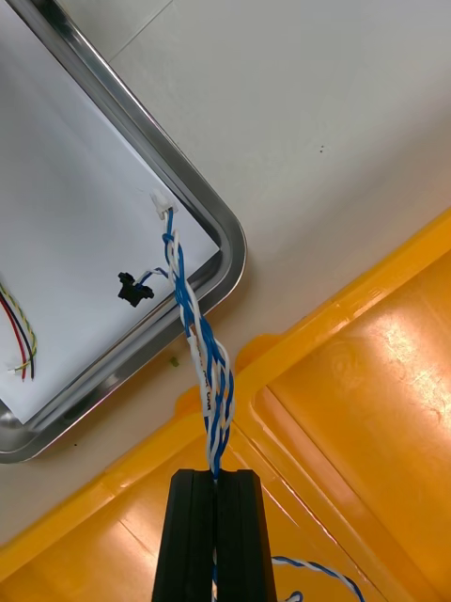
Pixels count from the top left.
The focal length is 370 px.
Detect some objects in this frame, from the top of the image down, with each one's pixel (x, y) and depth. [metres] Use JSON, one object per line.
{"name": "white paper sheet", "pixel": [77, 211], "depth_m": 0.270}
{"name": "silver metal tray", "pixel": [212, 282], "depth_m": 0.257}
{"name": "yellow plastic bin", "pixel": [342, 419], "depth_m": 0.296}

